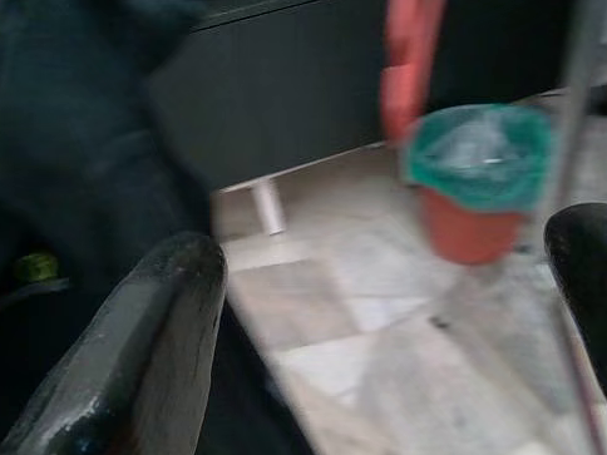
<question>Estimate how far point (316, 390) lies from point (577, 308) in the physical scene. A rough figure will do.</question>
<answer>around 83 cm</answer>
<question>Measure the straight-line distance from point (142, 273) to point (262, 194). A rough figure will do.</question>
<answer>around 109 cm</answer>
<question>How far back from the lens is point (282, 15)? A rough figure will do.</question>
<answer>around 86 cm</answer>
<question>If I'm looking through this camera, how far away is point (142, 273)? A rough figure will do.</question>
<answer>around 8 cm</answer>
